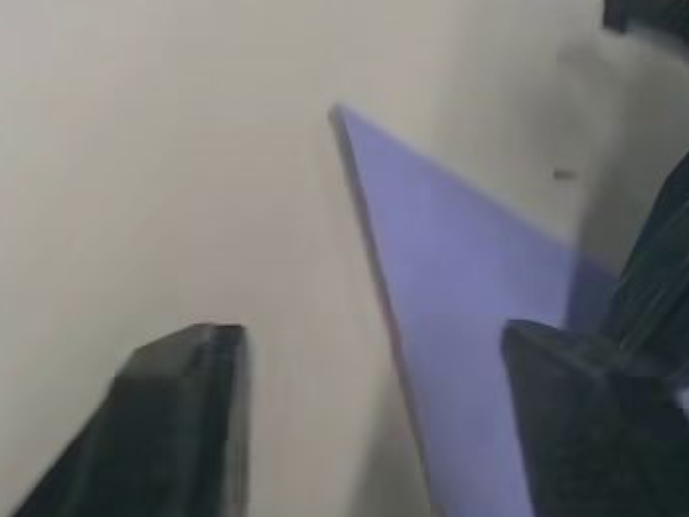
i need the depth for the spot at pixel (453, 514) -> That's 12.6 cm.
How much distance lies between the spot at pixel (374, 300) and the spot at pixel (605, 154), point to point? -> Just about 7.6 cm.
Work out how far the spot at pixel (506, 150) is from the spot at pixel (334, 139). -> Roughly 4.0 cm.
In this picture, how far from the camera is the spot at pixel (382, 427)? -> About 13.6 cm.
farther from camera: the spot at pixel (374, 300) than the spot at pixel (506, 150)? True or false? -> false
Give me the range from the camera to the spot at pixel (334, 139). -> Close to 17.9 cm.
